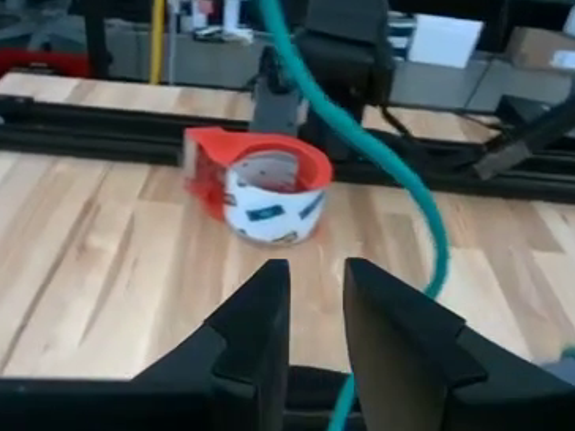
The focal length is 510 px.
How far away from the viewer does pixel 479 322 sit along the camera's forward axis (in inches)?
15.18

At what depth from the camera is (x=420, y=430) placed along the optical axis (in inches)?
2.58

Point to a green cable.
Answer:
(378,149)

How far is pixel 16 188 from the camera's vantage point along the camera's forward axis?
44.6 cm

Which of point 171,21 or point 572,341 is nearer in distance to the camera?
point 572,341

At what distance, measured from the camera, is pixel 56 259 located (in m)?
0.38

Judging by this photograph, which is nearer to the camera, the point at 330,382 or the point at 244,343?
the point at 244,343

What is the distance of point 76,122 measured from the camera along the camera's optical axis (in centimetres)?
52.4

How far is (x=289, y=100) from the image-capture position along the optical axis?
588mm

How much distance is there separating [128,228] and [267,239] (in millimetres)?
117

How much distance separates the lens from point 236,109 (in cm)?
61.2

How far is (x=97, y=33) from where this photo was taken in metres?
2.01

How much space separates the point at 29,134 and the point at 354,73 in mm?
322

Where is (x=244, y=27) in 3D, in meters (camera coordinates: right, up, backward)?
(-0.269, 1.153, -3.080)

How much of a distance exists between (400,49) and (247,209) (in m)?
2.89

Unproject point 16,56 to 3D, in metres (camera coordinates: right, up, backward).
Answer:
(-1.232, 0.725, -2.219)

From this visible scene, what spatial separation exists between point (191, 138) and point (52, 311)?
0.18 metres

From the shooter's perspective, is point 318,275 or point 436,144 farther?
point 436,144
